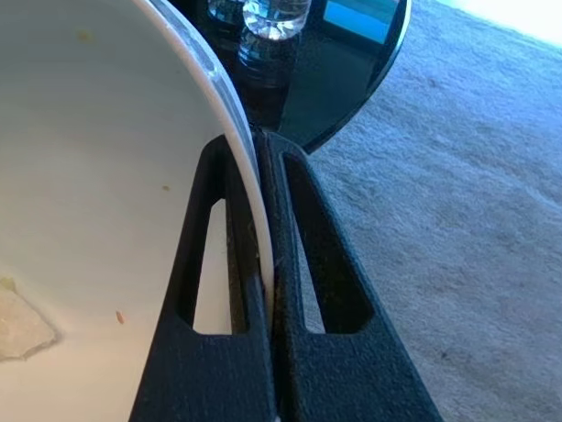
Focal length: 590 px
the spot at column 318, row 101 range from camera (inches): 22.2
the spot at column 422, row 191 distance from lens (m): 1.122
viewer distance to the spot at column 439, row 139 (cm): 121.6
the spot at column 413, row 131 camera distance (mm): 1221
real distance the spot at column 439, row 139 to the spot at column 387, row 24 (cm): 60.0
